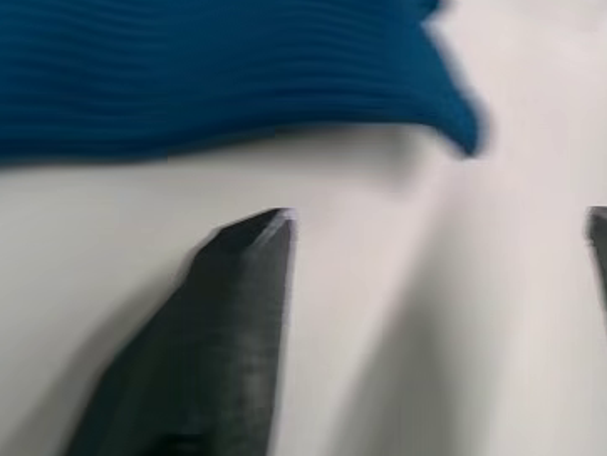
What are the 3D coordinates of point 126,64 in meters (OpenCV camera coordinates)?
(-0.031, -0.029, 0.119)

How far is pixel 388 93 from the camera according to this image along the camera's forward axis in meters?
0.122

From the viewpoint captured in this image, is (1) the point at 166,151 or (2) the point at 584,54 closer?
(1) the point at 166,151

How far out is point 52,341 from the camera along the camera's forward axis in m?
0.101

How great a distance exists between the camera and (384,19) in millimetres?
132

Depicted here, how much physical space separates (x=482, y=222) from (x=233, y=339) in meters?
0.088

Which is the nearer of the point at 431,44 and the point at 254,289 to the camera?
the point at 254,289

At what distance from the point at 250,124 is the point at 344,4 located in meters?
0.034

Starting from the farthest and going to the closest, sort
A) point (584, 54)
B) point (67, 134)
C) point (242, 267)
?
point (584, 54) > point (67, 134) > point (242, 267)

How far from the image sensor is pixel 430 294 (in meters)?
0.129

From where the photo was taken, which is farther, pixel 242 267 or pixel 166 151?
pixel 166 151

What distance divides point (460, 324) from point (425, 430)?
2.3cm

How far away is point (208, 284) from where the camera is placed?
75 millimetres

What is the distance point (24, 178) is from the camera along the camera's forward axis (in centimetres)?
11.0

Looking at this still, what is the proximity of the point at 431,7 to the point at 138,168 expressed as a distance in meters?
0.079

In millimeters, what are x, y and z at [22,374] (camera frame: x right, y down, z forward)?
(-38, 20, 98)

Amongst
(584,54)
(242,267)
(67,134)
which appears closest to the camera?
(242,267)

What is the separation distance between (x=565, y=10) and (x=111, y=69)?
15.7 centimetres

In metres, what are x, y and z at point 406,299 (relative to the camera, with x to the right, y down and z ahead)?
(0.019, 0.013, 0.126)

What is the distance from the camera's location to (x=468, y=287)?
133 millimetres

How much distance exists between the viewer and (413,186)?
0.460ft

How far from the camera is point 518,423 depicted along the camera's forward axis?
122 mm
